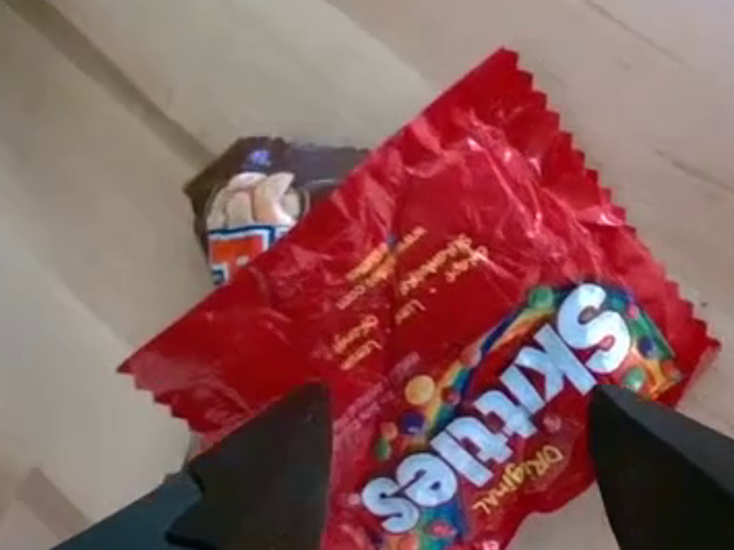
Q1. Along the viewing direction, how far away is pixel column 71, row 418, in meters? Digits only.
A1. 0.168

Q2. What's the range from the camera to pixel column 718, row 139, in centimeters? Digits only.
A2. 10.9

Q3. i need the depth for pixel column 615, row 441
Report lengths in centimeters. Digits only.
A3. 9.3

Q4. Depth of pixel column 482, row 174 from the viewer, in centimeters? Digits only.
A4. 11.2

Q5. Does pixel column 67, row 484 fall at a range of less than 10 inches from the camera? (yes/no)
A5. yes

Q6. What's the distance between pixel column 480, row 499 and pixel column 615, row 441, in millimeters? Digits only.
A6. 32

